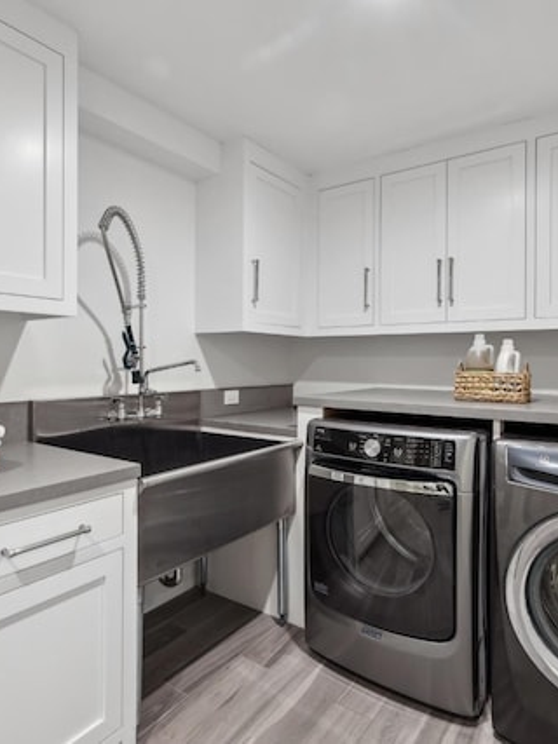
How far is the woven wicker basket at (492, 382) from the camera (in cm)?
186.1
